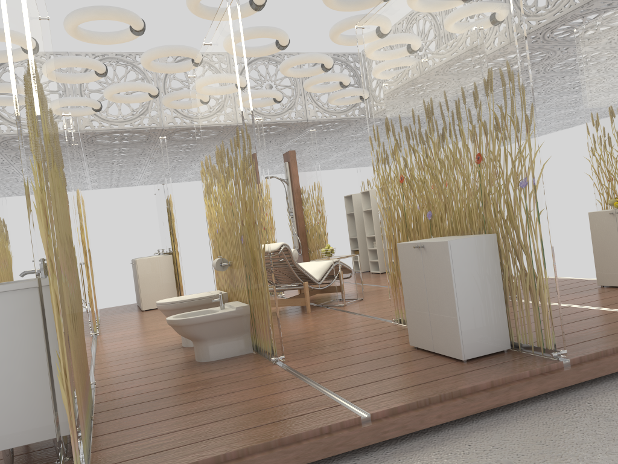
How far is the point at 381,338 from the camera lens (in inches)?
163

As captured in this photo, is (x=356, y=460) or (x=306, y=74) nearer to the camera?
(x=356, y=460)

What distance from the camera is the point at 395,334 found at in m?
4.20

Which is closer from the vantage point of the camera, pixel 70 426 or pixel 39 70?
pixel 70 426

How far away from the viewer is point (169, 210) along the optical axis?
814cm

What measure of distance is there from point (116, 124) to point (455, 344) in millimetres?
6739

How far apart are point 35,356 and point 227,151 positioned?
2.28m

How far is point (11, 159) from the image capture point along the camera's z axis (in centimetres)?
937

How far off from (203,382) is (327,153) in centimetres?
1064

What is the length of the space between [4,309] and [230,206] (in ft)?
7.26

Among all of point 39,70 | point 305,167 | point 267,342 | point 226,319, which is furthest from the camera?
point 305,167

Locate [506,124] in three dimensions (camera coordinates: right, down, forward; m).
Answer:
(1.15, -0.62, 3.10)

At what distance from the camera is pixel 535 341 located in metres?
3.10

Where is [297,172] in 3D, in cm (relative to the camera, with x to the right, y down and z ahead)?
(-22, -109, 984)

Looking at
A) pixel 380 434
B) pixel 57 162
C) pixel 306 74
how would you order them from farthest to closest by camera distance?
1. pixel 306 74
2. pixel 57 162
3. pixel 380 434

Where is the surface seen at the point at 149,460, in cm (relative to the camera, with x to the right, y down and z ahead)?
(-68, 98, 229)

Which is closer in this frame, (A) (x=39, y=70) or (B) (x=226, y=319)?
(A) (x=39, y=70)

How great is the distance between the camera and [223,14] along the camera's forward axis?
3.84 meters

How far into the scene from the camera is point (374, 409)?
256cm

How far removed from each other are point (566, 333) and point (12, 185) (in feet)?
40.1

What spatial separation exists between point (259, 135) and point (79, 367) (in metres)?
5.81

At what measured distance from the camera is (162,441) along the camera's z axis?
2497 millimetres

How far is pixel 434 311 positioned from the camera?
337 centimetres
